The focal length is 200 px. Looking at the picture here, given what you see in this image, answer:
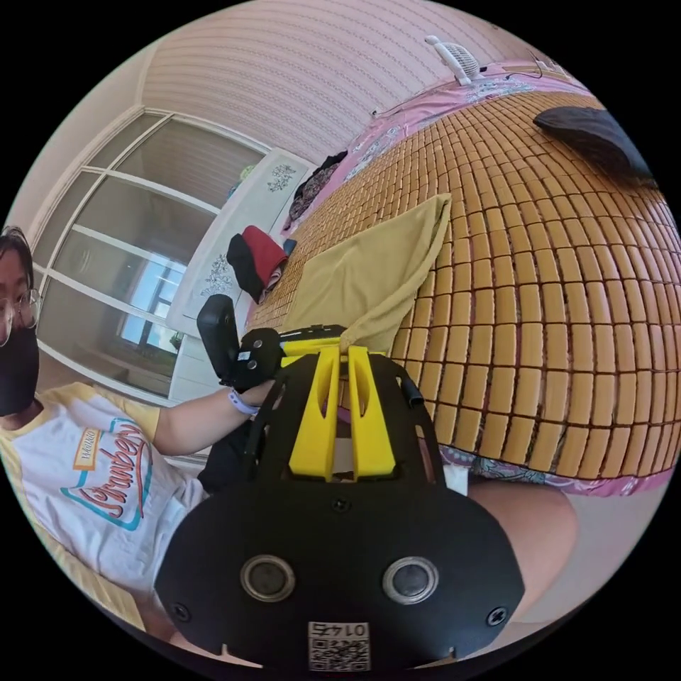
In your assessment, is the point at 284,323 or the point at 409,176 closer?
the point at 409,176

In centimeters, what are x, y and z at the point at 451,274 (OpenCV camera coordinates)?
(12.7, -8.4, 20.0)

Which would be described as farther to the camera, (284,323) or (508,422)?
(284,323)

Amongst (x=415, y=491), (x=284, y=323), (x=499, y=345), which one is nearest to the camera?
(x=415, y=491)

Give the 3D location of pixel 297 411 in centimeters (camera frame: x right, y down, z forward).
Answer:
(-1.7, 2.6, 7.6)

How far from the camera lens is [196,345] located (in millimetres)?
1179

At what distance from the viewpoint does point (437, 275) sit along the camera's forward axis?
0.705 ft

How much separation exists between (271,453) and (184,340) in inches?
59.83

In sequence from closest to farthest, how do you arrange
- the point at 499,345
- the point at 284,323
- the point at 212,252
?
the point at 499,345, the point at 284,323, the point at 212,252

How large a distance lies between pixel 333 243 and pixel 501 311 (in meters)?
0.478

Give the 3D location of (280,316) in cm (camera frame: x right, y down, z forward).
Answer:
(-20.3, -10.3, 64.1)

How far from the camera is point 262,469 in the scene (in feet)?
0.180

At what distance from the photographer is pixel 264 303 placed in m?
0.921

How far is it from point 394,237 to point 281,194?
1623 mm

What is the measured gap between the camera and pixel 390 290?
0.266 m

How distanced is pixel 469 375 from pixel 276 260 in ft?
2.829

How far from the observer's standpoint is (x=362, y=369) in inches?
3.81

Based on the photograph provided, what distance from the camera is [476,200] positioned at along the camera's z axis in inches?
7.32

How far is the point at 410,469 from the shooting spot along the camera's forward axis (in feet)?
0.182

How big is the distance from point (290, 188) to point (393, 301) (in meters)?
1.811

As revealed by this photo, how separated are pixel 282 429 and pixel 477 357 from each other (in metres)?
0.170

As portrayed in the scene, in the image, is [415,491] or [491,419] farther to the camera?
[491,419]

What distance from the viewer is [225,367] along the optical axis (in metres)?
0.201
